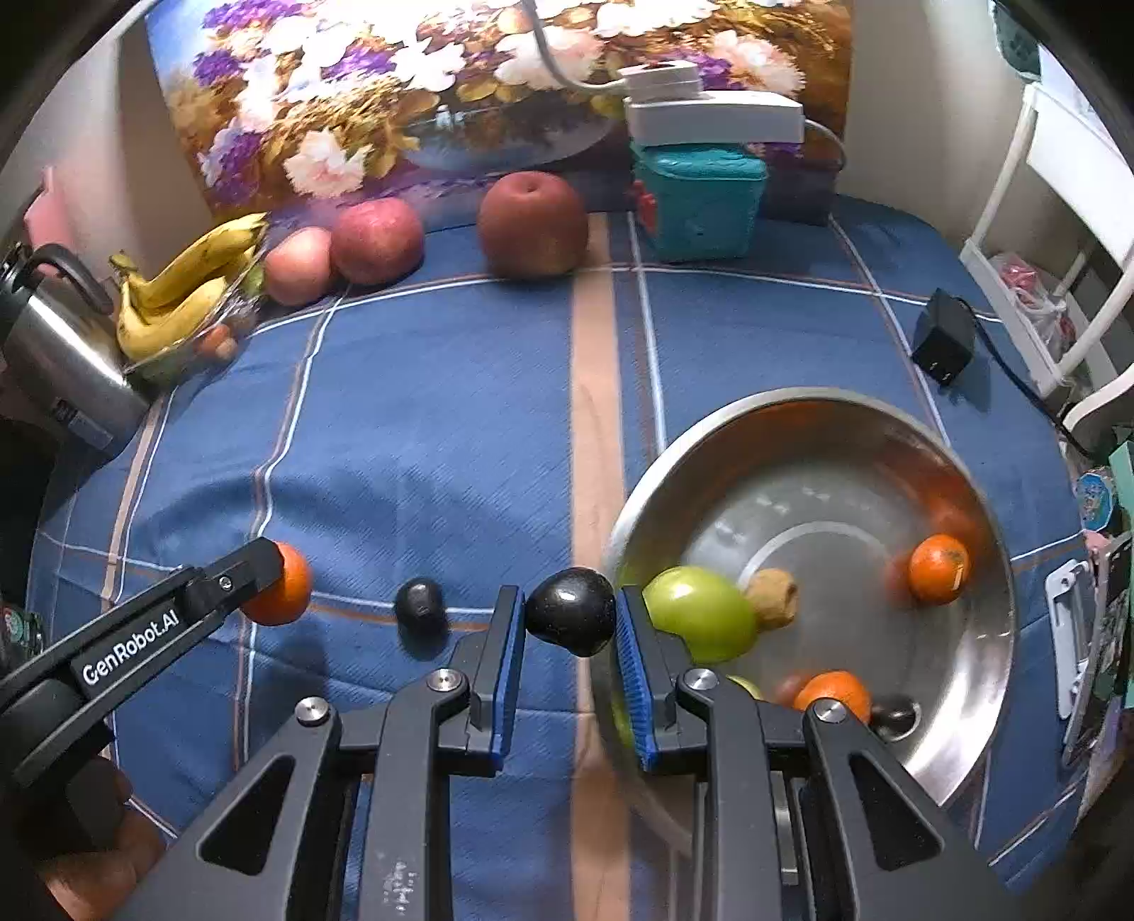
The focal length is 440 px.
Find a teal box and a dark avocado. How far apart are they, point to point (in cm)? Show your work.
Teal box: at (699, 199), depth ≈ 22.5 cm
Dark avocado: at (571, 610), depth ≈ 11.6 cm
Offset across the image ≈ 23.4 cm
Depth offset = 22.5 - 11.6 = 10.9 cm
Distance = sqrt(offset across the image^2 + depth offset^2) = sqrt(23.4^2 + 10.9^2) = 25.8 cm
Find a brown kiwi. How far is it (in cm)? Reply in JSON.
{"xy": [775, 597], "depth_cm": 16.4}
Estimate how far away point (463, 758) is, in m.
0.064
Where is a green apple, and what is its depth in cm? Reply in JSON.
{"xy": [699, 613], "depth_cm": 15.5}
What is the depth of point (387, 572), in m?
0.208
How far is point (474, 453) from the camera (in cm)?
22.4
